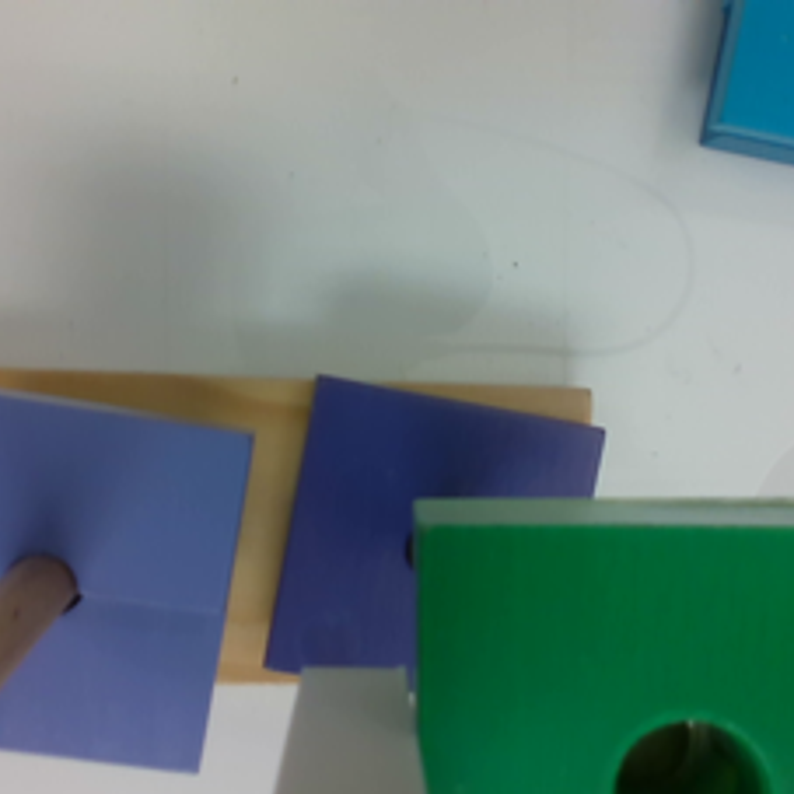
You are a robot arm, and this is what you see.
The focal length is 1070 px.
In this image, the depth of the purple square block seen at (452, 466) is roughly 0.29 metres.
